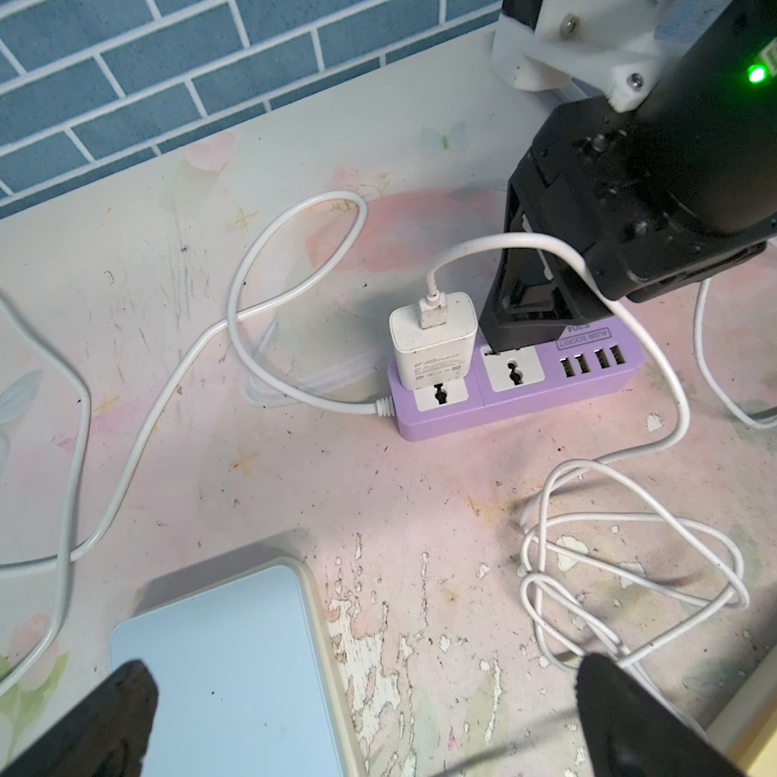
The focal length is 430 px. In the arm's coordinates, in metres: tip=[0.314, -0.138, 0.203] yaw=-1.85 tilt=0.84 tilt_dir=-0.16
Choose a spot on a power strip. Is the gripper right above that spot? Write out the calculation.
Power strip: at (516, 403)
Going straight down, the gripper lands at: (404, 617)
Offset right in the picture ≈ 0.077 m
Offset up in the picture ≈ 0.117 m
Picture right, in the arm's axes = (cos(yaw), sin(yaw)) = (cos(-1.85), sin(-1.85)) = (-0.276, -0.961)
Picture up, in the arm's axes = (-sin(yaw), cos(yaw)) = (0.961, -0.276)
Move = offset right · picture right + offset up · picture up = 0.077 · (-0.276, -0.961) + 0.117 · (0.961, -0.276) = (0.091, -0.106) m
Target = tip + move = (0.314, -0.138) + (0.091, -0.106) = (0.405, -0.244) m
Distance to move = √(0.091² + (-0.106)²) = 0.140 m
Lined up (within 0.02 m)? 0.140 ≥ 0.02, so no
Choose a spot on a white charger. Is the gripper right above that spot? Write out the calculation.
White charger: at (429, 356)
Going straight down, the gripper lands at: (404, 617)
Offset right in the picture ≈ 0.023 m
Offset up in the picture ≈ 0.123 m
Picture right, in the arm's axes = (cos(yaw), sin(yaw)) = (cos(-1.85), sin(-1.85)) = (-0.276, -0.961)
Picture up, in the arm's axes = (-sin(yaw), cos(yaw)) = (0.961, -0.276)
Move = offset right · picture right + offset up · picture up = 0.023 · (-0.276, -0.961) + 0.123 · (0.961, -0.276) = (0.112, -0.056) m
Target = tip + move = (0.314, -0.138) + (0.112, -0.056) = (0.426, -0.194) m
Distance to move = √(0.112² + (-0.056)²) = 0.125 m
Lined up (within 0.02 m)? 0.125 ≥ 0.02, so no
